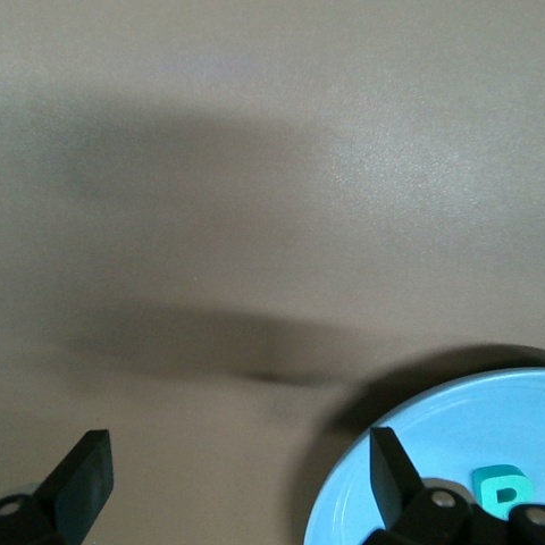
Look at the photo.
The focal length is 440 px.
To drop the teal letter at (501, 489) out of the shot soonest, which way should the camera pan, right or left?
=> left
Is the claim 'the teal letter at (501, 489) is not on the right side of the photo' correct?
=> no
